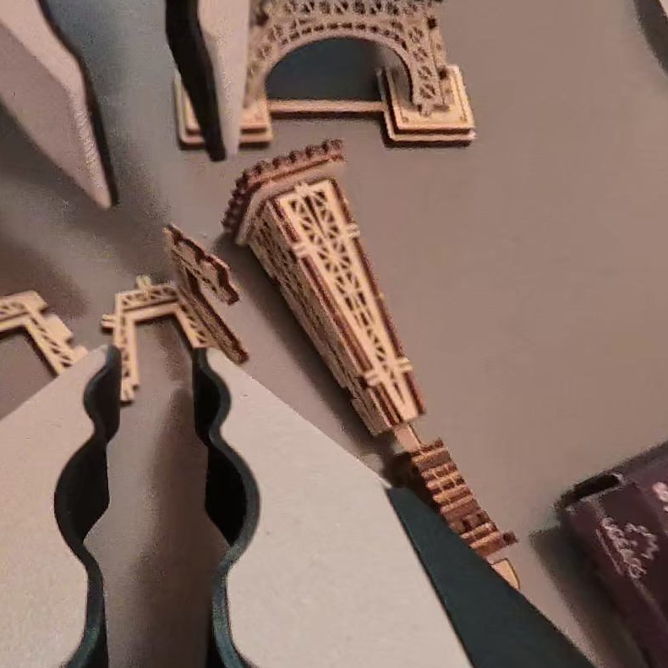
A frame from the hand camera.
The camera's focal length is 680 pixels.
Where along the depth axis is point (385, 159), counting from the camera in mm?
=> 209
Distance, point (592, 549) to point (485, 57) in mm?
=> 151
Give me the depth of point (485, 57). (Unit: mm)
=> 237
